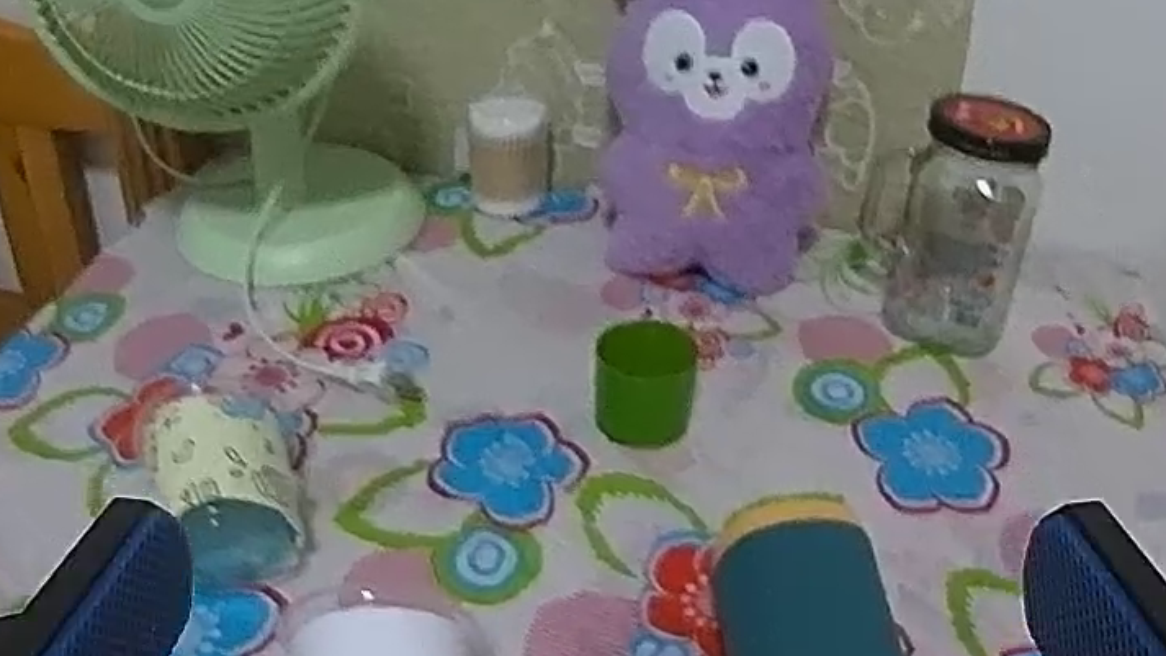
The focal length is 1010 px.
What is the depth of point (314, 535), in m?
0.433
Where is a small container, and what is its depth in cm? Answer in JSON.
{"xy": [972, 185], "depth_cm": 53.1}
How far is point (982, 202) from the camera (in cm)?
53.1
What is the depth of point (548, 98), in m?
0.710
